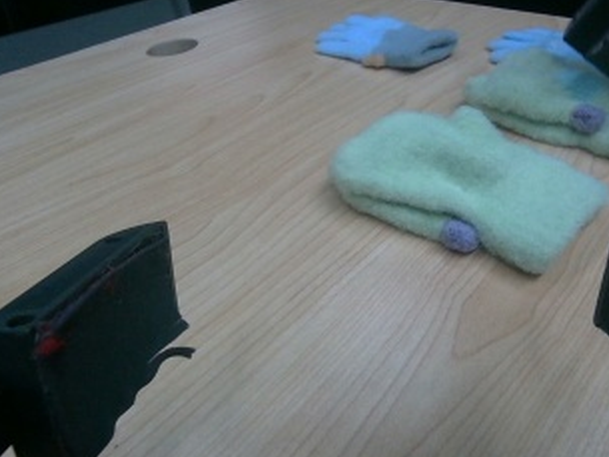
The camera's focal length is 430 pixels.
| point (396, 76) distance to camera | 13in |
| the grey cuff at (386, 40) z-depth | 14in |
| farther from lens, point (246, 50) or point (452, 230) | Point (246, 50) |
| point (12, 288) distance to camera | 8in |
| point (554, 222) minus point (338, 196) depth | -2in |
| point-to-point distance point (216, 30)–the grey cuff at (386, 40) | 8in |
